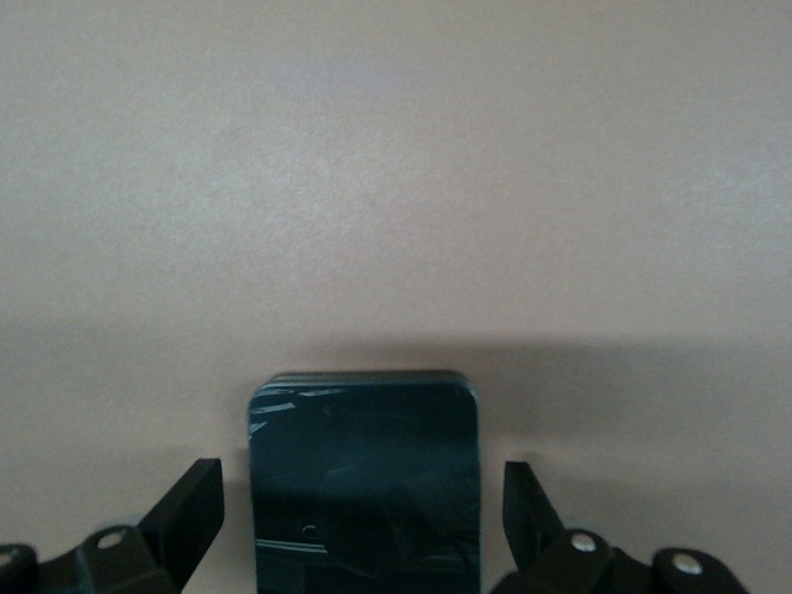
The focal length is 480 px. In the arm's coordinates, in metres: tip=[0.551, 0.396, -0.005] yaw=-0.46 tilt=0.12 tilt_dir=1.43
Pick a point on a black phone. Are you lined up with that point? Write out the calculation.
Black phone: pixel (361, 470)
Where the gripper would land: (367, 473)
Error right in the image ~ 0.000 m
Error up in the image ~ 0.005 m
Image right, in the arm's axes = (cos(yaw), sin(yaw)) = (cos(-0.46), sin(-0.46)) = (0.896, -0.444)
Image up, in the arm's axes = (-sin(yaw), cos(yaw)) = (0.444, 0.896)
Move = error right * image right + error up * image up = 0.000 * (0.896, -0.444) + 0.005 * (0.444, 0.896) = (0.002, 0.004) m
Target = tip + move = (0.551, 0.396) + (0.002, 0.004) = (0.553, 0.400) m
Distance to move = sqrt(0.002**2 + 0.004**2) = 0.004 m
Lined up (within 0.02 m)? 0.004 < 0.02, so yes
